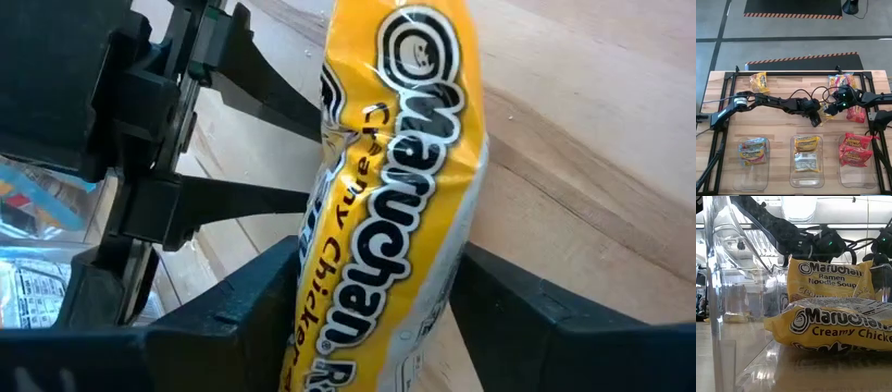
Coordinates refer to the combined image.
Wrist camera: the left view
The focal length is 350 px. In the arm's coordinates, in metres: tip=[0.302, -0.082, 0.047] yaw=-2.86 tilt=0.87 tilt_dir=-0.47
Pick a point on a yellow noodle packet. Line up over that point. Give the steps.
Yellow noodle packet: pixel (392, 185)
Where the gripper would land: (447, 258)
Gap right in the picture ~ 0.029 m (as if seen from straight overhead; perspective puts the point's pixel left of the landing spot)
Gap up in the picture ~ 0.013 m
Picture right, in the arm's axes = (cos(yaw), sin(yaw)) = (cos(-2.86), sin(-2.86)) = (-0.961, -0.278)
Picture up, in the arm's axes = (-sin(yaw), cos(yaw)) = (0.278, -0.961)
Move = gap right * picture right + gap up * picture up = 0.029 * (-0.961, -0.278) + 0.013 * (0.278, -0.961) = (-0.024, -0.021) m
Goal = tip + move = (0.302, -0.082) + (-0.024, -0.021) = (0.278, -0.103) m
Distance to move = sqrt((-0.024)**2 + (-0.021)**2) = 0.032 m
Already lined up (within 0.02 m)? 0.032 >= 0.02, so no
